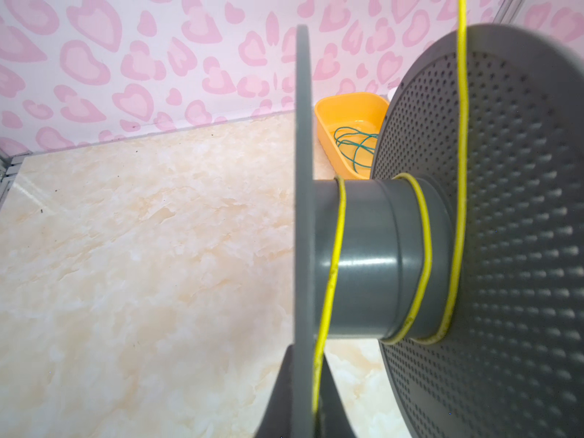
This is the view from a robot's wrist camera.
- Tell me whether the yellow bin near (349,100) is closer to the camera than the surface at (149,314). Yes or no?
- no
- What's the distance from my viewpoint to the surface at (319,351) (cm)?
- It's about 8.5 cm away.
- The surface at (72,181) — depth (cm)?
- It's about 48.2 cm away.
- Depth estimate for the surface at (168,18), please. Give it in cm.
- I'd estimate 45.1 cm.
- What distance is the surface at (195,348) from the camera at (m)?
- About 0.319 m from the camera.
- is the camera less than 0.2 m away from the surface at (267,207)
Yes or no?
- no
